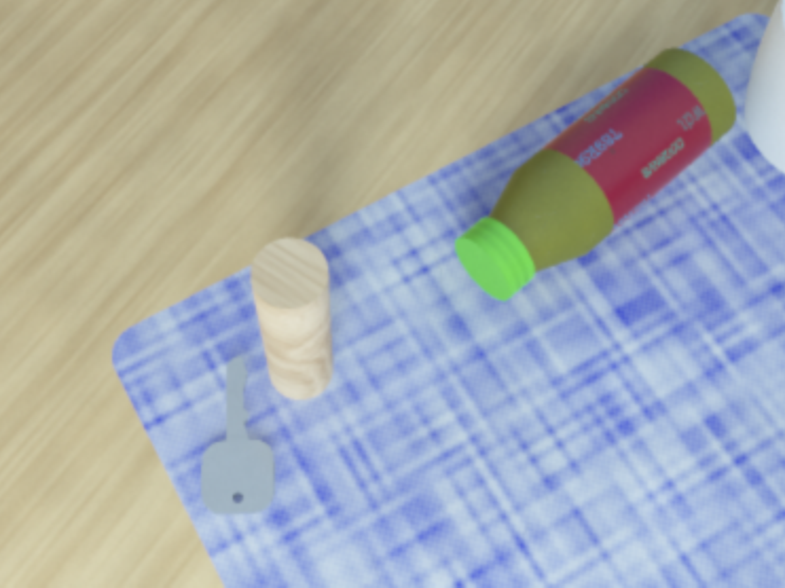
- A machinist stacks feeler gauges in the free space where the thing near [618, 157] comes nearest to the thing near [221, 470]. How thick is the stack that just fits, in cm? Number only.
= 9.1
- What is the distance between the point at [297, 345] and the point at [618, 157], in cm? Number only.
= 14.4
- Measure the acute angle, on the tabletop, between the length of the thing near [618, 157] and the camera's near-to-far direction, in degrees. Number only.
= 44
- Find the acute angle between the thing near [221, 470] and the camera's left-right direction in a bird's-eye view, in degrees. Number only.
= 86
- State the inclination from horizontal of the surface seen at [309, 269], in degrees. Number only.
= 0
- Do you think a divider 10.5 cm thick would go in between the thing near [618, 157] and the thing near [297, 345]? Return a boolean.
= false
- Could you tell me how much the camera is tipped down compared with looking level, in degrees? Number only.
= 67
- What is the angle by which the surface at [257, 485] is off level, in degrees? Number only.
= 0
